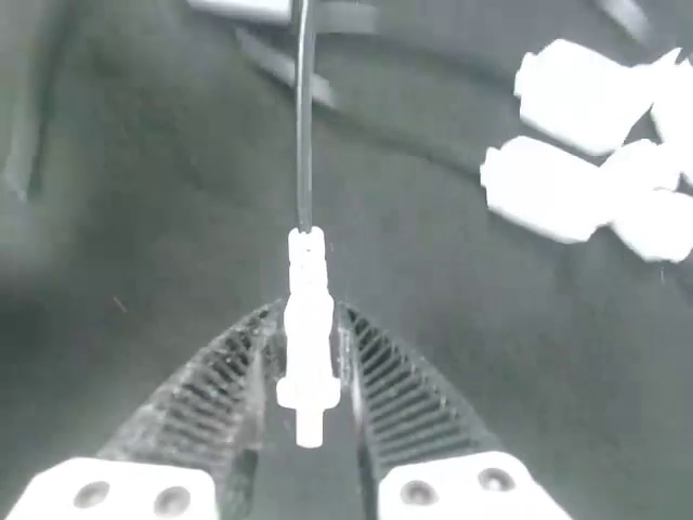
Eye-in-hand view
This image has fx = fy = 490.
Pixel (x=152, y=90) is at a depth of 22.0 centimeters.
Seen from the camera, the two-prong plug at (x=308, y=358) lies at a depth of 12.4 centimeters.
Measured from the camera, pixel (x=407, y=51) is 23.7 centimeters away.
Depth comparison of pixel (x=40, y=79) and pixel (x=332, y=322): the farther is pixel (x=40, y=79).
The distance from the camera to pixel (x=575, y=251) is 24.8 centimeters.
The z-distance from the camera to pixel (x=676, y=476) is 25.2 centimeters.
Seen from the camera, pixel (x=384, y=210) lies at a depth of 23.4 centimeters.
